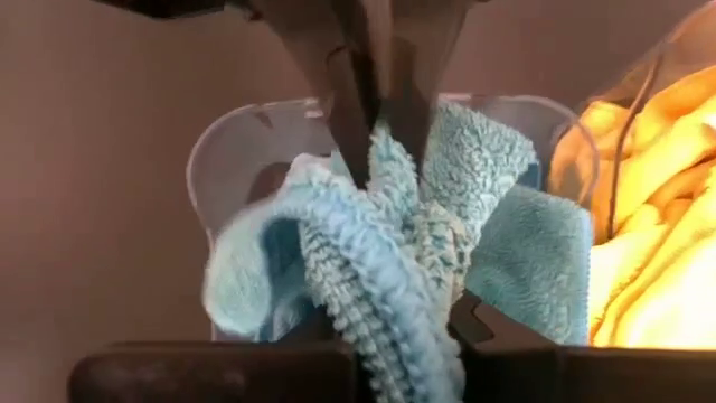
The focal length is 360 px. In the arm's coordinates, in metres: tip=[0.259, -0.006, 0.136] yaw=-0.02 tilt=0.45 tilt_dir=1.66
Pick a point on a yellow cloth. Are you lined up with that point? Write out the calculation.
Yellow cloth: at (652, 275)
Where the gripper would land: (386, 248)
Error right in the image ≈ 0.119 m
Error up in the image ≈ -0.009 m
Image right, in the arm's axes = (cos(yaw), sin(yaw)) = (cos(-0.02), sin(-0.02)) = (1.000, -0.020)
Image up, in the arm's axes = (-sin(yaw), cos(yaw)) = (0.020, 1.000)
Move = error right * image right + error up * image up = 0.119 * (1.000, -0.020) + (-0.009) * (0.020, 1.000) = (0.119, -0.011) m
Target = tip + move = (0.259, -0.006) + (0.119, -0.011) = (0.378, -0.017) m
Distance to move = sqrt(0.119^2 + (-0.011)^2) = 0.120 m
Lined up (within 0.02 m)? 0.120 >= 0.02, so no
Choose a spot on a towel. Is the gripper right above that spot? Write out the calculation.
Towel: at (528, 274)
Where the gripper would land: (386, 248)
Error right in the image ≈ 0.053 m
Error up in the image ≈ -0.006 m
Image right, in the arm's axes = (cos(yaw), sin(yaw)) = (cos(-0.02), sin(-0.02)) = (1.000, -0.020)
Image up, in the arm's axes = (-sin(yaw), cos(yaw)) = (0.020, 1.000)
Move = error right * image right + error up * image up = 0.053 * (1.000, -0.020) + (-0.006) * (0.020, 1.000) = (0.053, -0.007) m
Target = tip + move = (0.259, -0.006) + (0.053, -0.007) = (0.312, -0.013) m
Distance to move = sqrt(0.053^2 + (-0.007)^2) = 0.053 m
Lined up (within 0.02 m)? 0.053 >= 0.02, so no
